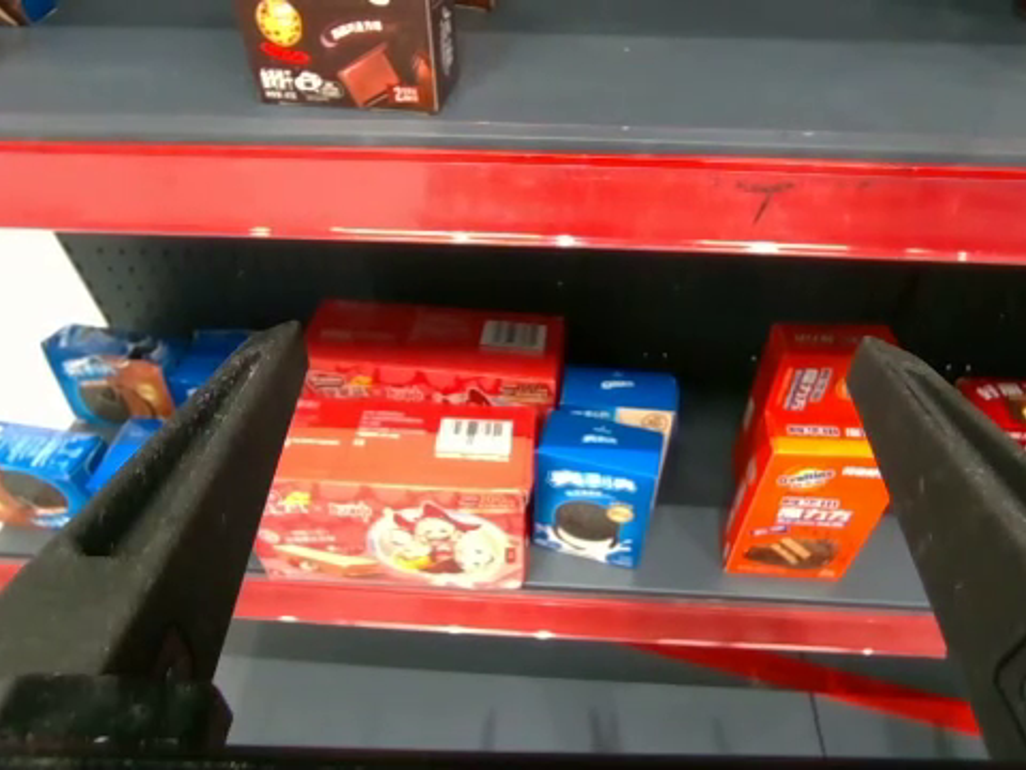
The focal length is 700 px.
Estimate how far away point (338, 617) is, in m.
0.649
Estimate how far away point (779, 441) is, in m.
0.545
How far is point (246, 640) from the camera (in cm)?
98.4
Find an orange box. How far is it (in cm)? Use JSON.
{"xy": [802, 463], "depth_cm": 54.0}
